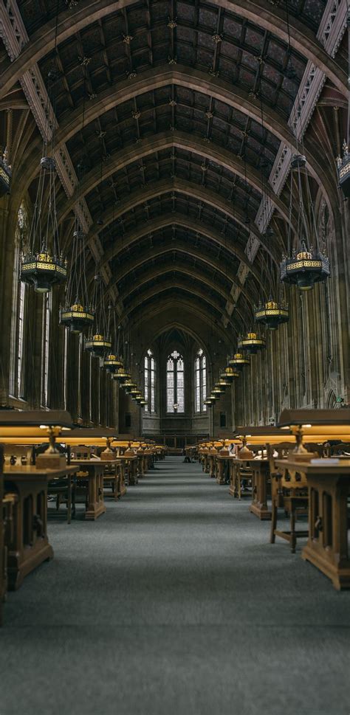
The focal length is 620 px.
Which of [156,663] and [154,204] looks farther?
[154,204]

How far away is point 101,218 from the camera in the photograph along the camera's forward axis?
25.7 meters

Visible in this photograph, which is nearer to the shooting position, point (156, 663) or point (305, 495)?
point (156, 663)

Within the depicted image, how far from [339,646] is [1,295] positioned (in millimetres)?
13999

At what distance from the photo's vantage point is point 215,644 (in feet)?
11.1

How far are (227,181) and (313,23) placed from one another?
10813 millimetres

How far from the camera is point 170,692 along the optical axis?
9.04 feet

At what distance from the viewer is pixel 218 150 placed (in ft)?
74.0

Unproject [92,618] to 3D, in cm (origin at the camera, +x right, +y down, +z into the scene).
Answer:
(-52, 164, 392)

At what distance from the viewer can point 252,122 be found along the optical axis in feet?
66.8

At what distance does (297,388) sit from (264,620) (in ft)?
66.8

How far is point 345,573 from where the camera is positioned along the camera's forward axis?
4.69m

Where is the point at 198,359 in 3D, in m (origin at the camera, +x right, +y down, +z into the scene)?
(1.91, 0.18, 51.22)

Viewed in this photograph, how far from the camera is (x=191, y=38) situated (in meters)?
17.7

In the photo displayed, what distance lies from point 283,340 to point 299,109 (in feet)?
37.4

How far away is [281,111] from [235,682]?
18.1m

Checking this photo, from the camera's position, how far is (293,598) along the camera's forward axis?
441 cm

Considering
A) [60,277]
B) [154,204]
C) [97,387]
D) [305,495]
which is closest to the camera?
[305,495]

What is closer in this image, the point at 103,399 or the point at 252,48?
the point at 252,48

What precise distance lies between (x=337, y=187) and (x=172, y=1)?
6.59 m

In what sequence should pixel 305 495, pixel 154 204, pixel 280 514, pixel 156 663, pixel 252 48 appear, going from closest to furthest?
1. pixel 156 663
2. pixel 305 495
3. pixel 280 514
4. pixel 252 48
5. pixel 154 204

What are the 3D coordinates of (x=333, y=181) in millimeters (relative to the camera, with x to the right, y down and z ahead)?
(4509, -5024, 17766)

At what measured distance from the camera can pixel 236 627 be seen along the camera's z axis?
371 cm
